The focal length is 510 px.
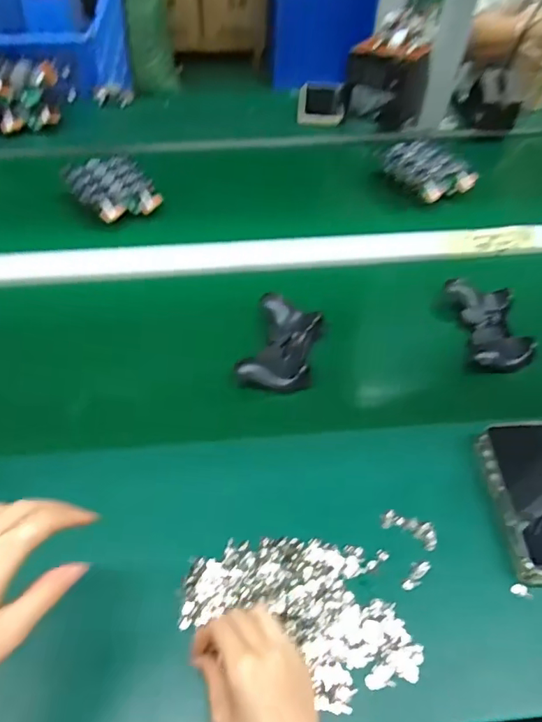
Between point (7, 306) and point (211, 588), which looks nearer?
point (211, 588)

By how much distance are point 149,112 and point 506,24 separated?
0.869m

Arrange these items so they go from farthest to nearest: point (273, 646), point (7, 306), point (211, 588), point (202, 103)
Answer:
point (202, 103) → point (7, 306) → point (211, 588) → point (273, 646)

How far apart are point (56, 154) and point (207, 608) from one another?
96.5 centimetres

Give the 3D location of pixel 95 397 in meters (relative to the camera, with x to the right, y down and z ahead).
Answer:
(-0.297, 0.065, 0.848)

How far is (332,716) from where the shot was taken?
376 millimetres

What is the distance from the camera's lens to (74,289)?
829 millimetres

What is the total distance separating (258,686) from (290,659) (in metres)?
0.033

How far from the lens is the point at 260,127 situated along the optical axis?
1.095 meters

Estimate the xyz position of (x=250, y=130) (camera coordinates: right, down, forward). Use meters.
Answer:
(-0.046, -0.440, 1.095)

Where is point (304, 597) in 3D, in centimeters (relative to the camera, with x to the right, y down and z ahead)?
(3.0, 21.4, 43.9)

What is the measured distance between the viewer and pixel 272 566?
1.496 feet

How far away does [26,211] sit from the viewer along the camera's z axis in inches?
46.33

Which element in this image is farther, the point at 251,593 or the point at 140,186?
the point at 140,186

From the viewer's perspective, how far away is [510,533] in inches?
19.11

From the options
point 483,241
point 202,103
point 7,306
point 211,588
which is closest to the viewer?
point 211,588

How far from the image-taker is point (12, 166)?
1.066 metres

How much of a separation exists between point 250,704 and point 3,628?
172 mm

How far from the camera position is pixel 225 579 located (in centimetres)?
44.3

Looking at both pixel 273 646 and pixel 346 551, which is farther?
pixel 346 551

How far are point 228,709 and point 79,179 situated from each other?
2.621 ft

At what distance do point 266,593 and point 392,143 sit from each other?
83.1 centimetres

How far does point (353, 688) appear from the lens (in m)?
0.390
